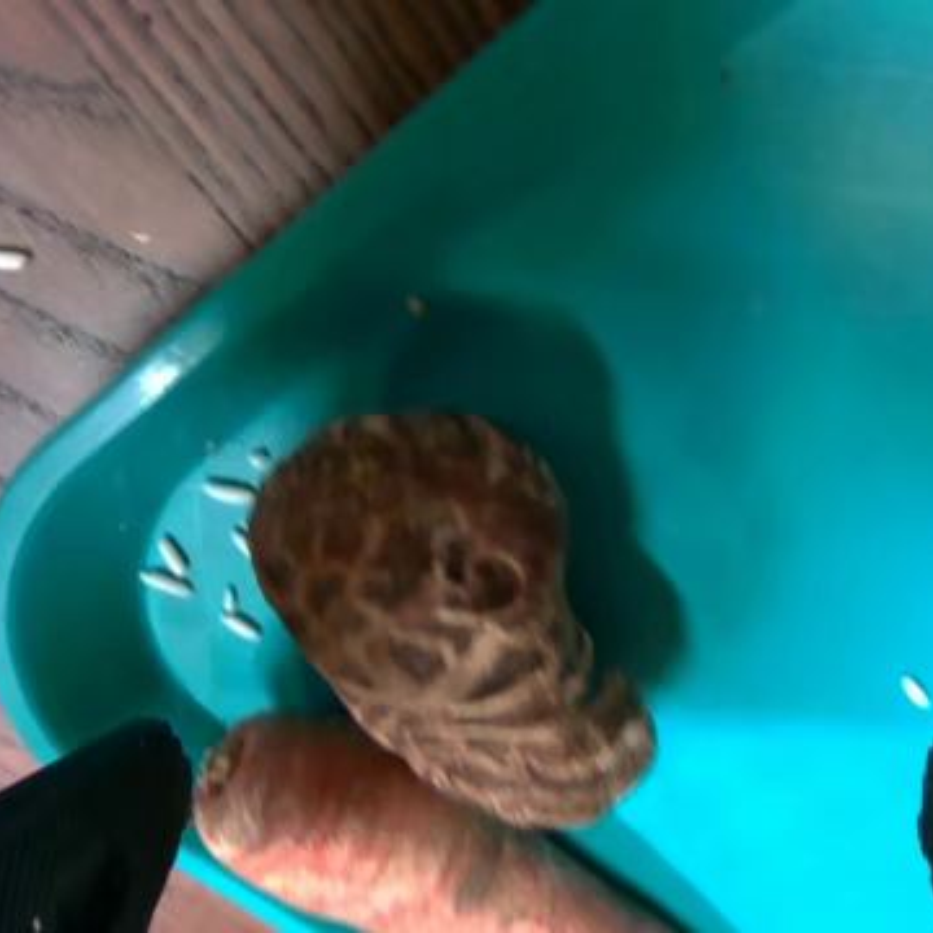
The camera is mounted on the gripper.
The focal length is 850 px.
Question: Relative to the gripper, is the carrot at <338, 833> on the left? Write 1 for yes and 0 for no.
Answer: 1

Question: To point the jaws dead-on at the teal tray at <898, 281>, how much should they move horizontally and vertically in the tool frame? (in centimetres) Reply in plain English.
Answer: Go 4.3 cm to the right and 4.7 cm up.

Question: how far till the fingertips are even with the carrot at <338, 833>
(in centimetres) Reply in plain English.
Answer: 1.1 cm ahead.

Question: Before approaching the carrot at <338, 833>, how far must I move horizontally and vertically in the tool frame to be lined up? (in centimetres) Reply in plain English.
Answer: In the gripper frame, pointing the fingers straight at the carrot at <338, 833> calls for a shift of 2.9 cm to the left and 2.3 cm down.

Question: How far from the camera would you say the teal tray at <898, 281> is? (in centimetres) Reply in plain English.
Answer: Approximately 10.4 cm.

